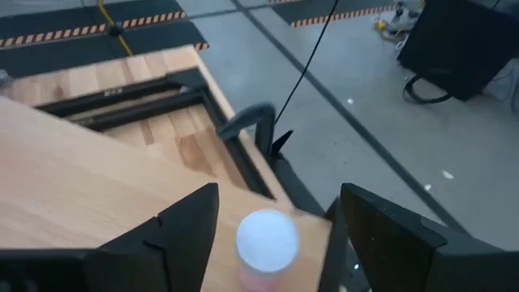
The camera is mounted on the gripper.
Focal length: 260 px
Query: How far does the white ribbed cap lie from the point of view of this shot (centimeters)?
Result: 11.0 cm
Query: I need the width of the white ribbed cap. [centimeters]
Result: 2.6 cm
